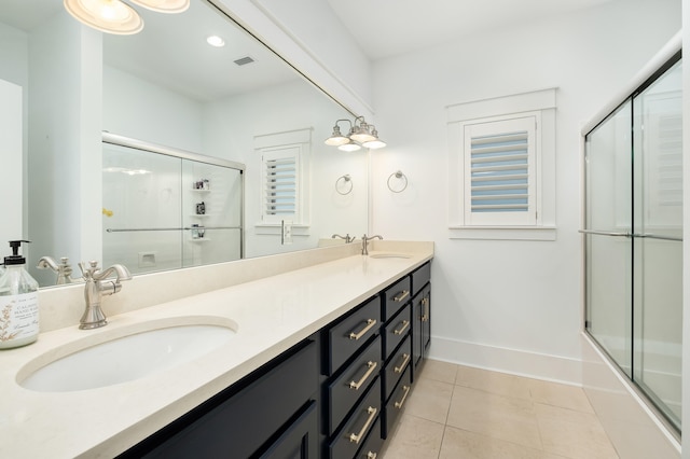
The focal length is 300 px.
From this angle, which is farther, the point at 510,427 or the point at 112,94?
the point at 510,427

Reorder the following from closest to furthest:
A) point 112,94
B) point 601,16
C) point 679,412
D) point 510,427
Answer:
point 112,94 → point 679,412 → point 510,427 → point 601,16

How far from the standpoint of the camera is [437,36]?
96.0 inches

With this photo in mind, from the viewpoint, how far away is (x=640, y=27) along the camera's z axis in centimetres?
199

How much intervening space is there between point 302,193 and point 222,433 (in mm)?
1515

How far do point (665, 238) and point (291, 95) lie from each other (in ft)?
6.32

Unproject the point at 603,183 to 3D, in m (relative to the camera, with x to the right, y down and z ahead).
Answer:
(1.59, -0.28, 1.87)

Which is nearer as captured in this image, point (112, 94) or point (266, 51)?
point (112, 94)

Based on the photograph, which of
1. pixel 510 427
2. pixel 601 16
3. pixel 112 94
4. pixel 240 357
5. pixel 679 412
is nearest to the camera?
pixel 240 357

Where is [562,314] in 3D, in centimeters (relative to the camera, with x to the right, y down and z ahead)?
(158, 61, 220)

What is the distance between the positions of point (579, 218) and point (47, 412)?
271 centimetres

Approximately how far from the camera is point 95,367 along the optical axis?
2.35ft

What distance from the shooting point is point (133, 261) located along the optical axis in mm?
985

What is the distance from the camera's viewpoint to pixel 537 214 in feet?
7.30

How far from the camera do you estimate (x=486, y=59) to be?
2387mm

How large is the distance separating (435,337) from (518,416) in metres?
0.84

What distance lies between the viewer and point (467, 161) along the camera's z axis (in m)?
2.43

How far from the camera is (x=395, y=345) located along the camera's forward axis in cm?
155

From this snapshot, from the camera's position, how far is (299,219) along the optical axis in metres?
1.89

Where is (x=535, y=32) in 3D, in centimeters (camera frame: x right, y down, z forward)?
(141, -145, 224)

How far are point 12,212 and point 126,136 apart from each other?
36 centimetres

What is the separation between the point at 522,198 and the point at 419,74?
1.35 meters

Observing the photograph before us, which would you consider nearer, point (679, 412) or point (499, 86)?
point (679, 412)
